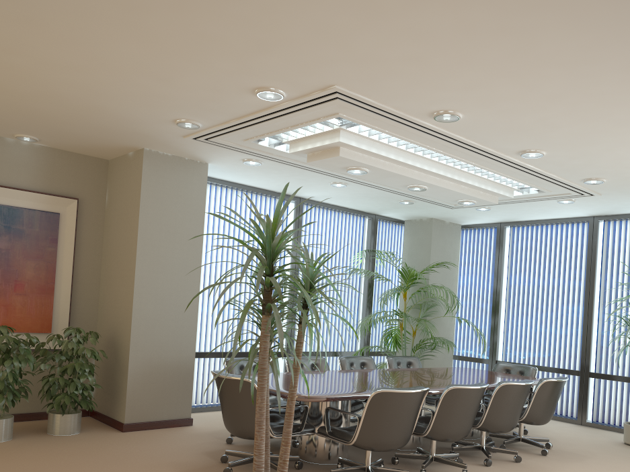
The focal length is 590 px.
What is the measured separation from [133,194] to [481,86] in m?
3.99

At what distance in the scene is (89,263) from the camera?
6.96m

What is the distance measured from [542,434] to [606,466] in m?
1.54

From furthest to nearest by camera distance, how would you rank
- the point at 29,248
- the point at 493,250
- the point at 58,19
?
the point at 493,250, the point at 29,248, the point at 58,19

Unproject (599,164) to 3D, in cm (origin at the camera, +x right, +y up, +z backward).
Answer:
(279, 69, -588)

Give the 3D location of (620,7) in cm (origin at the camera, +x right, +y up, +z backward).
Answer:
(150, 112, -303)

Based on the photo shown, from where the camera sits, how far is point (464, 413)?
5.17m

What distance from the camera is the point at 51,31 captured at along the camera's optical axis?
3.81 meters

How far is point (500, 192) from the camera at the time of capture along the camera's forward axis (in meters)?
7.07

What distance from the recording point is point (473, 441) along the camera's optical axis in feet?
22.1

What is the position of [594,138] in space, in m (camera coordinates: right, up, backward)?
(2.37, 0.82, -5.09)

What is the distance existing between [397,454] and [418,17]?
12.8 feet

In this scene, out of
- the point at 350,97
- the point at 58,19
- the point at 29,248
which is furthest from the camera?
the point at 29,248

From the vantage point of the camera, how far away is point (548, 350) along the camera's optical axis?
29.2ft

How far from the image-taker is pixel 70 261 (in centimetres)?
678

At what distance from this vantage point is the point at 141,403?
6295mm

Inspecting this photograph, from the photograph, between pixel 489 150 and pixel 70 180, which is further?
pixel 70 180

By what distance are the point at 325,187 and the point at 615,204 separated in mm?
3761

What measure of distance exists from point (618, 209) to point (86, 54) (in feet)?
22.6

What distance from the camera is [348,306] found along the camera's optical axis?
9464mm

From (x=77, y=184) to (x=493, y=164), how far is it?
15.2 ft

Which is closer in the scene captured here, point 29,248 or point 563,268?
point 29,248

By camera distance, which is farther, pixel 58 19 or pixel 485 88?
pixel 485 88
